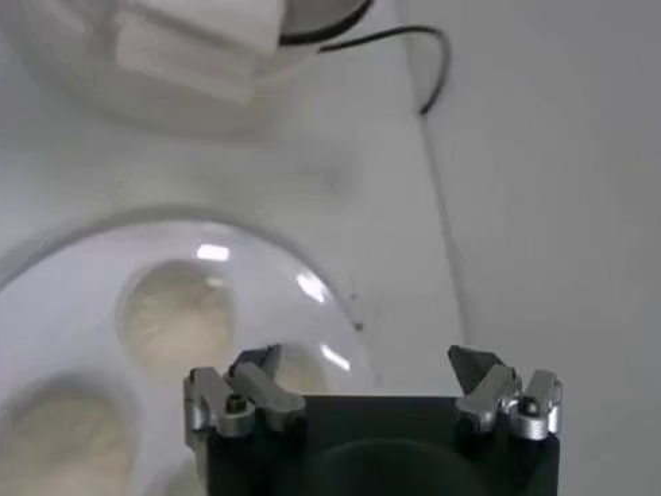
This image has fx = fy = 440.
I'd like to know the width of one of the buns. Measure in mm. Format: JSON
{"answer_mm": 82}

